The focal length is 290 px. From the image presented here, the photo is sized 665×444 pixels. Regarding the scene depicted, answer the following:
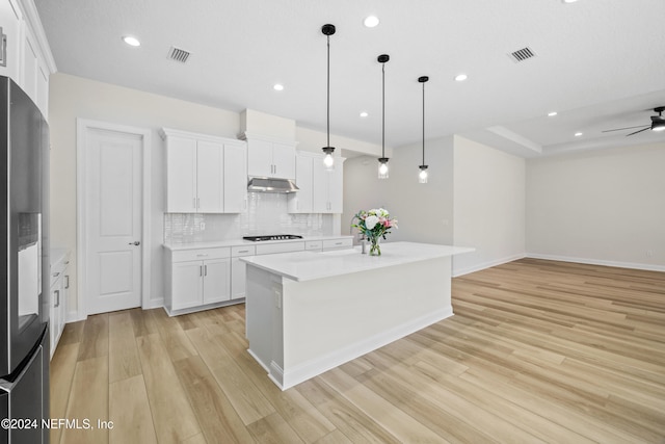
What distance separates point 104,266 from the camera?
146 inches

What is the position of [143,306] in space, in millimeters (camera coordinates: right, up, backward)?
(-2530, -1129, -3912)

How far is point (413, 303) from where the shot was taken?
3.33 metres

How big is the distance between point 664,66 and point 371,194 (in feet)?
17.8

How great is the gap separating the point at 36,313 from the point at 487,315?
4.26 m

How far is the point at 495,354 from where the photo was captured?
2.78 metres

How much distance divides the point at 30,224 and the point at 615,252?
10.3m

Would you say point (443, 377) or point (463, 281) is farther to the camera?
point (463, 281)

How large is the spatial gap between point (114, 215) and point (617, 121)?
871 centimetres

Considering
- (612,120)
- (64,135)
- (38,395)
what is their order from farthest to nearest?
(612,120), (64,135), (38,395)

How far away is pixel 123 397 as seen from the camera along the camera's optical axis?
6.82 feet

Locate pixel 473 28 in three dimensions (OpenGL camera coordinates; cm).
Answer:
(123, 169, -255)

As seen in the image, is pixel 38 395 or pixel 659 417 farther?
pixel 659 417

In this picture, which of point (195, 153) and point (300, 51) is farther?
point (195, 153)

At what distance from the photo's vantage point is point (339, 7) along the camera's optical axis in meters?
2.27

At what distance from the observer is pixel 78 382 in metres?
2.26

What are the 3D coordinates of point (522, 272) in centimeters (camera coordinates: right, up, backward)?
(423, -114, -650)

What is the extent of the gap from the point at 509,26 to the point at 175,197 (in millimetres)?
4120

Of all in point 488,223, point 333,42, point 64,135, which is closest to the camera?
point 333,42

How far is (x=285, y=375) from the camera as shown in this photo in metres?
2.23

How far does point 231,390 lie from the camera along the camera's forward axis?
7.14ft

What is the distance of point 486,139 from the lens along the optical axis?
647 centimetres

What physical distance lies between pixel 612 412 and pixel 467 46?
3.15m
